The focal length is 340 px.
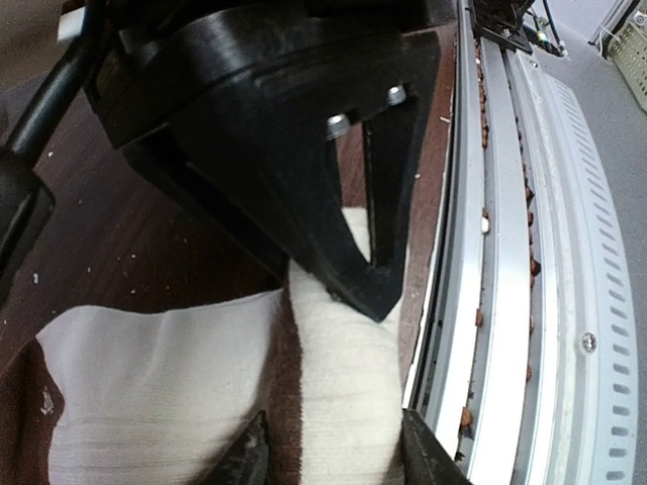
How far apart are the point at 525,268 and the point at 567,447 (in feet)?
0.287

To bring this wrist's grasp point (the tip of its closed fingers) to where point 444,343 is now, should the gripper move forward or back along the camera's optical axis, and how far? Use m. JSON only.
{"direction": "forward", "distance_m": 0.033}

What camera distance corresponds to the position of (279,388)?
0.283ft

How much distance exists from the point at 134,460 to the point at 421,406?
0.102 meters

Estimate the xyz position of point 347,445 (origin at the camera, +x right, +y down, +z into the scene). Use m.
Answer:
(0.003, 0.046, 0.072)

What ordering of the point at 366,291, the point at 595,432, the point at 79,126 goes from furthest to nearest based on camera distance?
the point at 79,126, the point at 595,432, the point at 366,291

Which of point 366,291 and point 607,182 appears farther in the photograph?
point 607,182

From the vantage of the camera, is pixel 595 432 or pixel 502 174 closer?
pixel 595 432

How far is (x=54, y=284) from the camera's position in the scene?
10.5 cm

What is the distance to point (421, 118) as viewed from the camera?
0.075m

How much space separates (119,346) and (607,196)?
0.295 m

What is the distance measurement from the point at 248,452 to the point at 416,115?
0.299 ft

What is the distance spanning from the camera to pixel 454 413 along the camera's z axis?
112 mm

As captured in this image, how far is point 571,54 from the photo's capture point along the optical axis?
0.336 m

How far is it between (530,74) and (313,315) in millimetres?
312

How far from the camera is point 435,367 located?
0.397ft

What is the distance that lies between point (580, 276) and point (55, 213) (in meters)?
0.263

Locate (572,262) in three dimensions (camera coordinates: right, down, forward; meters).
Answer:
(0.130, 0.006, 0.153)

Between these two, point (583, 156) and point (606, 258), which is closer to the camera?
point (606, 258)

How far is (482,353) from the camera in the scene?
0.410ft

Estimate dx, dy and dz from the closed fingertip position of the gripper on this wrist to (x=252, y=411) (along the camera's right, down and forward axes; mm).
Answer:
(-26, -2, 3)

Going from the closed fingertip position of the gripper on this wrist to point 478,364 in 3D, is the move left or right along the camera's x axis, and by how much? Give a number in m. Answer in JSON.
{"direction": "right", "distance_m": 0.057}

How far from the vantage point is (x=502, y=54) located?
276 millimetres

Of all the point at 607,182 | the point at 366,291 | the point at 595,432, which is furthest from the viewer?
the point at 607,182

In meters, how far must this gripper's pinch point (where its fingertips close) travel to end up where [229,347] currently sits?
0.044

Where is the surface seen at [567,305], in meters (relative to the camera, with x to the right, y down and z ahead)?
(0.116, 0.027, 0.140)

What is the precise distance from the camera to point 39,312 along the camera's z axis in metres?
0.099
